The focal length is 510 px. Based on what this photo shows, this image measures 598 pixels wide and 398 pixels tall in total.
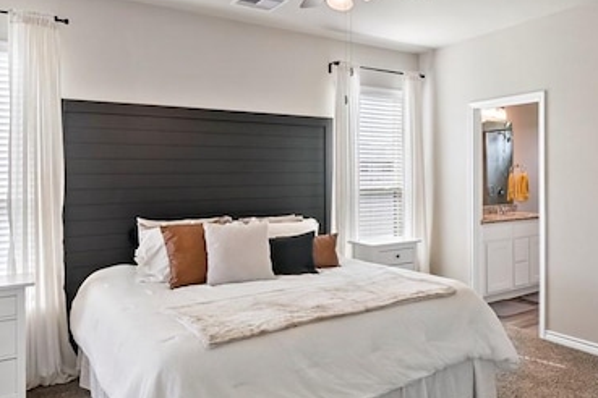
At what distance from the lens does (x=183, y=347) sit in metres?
2.13

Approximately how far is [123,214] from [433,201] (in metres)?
3.05

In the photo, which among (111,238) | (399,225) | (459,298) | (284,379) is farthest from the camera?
(399,225)

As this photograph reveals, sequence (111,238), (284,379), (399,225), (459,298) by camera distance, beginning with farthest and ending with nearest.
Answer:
(399,225) > (111,238) > (459,298) > (284,379)

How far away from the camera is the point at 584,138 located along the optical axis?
3.72 m

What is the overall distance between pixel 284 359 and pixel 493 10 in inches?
125

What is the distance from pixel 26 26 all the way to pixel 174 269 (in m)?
1.87

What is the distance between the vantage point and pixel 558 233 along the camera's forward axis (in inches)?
156

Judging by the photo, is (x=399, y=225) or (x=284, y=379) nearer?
(x=284, y=379)

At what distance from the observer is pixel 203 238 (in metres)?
3.38

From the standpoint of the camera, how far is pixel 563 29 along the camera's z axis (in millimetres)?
3804

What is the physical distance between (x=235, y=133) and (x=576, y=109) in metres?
2.76

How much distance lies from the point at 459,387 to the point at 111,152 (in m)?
2.82

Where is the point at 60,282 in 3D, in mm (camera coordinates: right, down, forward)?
(-1550, 540, 3608)

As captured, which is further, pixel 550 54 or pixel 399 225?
pixel 399 225

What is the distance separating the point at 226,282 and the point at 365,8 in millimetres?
2349

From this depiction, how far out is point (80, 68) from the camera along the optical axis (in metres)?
3.75

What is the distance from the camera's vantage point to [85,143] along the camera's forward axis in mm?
3755

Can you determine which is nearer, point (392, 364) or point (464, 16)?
point (392, 364)

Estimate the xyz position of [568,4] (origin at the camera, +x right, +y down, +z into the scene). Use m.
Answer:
(2.08, -1.51, 3.63)

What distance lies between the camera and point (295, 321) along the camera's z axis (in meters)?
2.36

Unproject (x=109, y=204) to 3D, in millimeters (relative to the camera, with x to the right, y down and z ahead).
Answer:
(-1336, 30, 3831)

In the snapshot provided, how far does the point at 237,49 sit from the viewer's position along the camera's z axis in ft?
14.2
